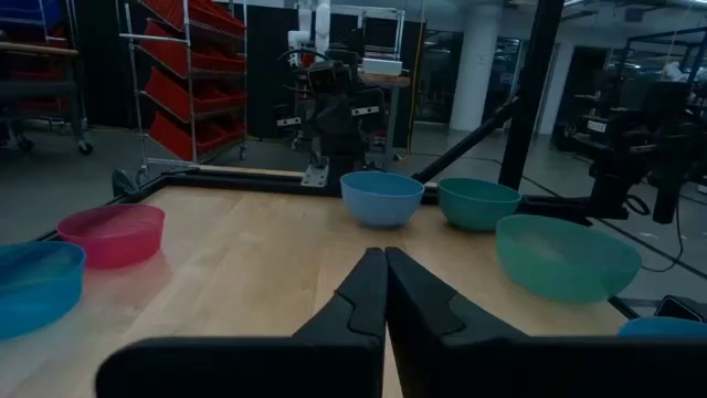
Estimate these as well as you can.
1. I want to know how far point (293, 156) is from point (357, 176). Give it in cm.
362.3 cm
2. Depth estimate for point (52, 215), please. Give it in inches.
89.0 in
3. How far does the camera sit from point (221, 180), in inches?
30.2 in
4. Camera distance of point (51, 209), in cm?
232.7 cm
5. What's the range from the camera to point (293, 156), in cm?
419.5 cm
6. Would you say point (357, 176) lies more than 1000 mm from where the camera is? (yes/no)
no
